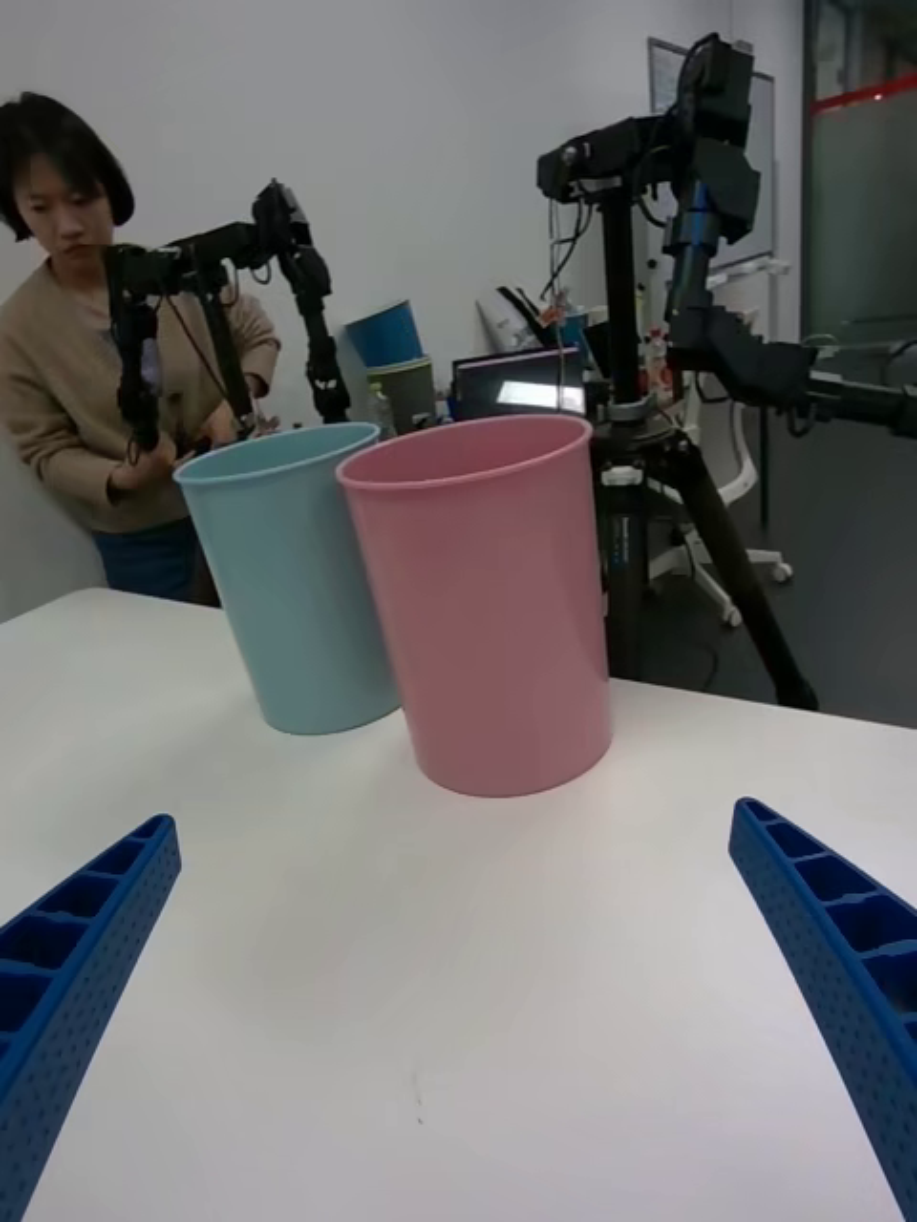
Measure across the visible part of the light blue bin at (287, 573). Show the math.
True size ≈ 25.6 cm
Edge pixels: (274, 433), (314, 736)
Size in pixels = √((314 − 274)² + (736 − 433)²) = 306 px
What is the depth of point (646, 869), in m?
0.413
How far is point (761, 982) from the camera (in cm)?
33.9
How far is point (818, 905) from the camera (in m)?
0.113
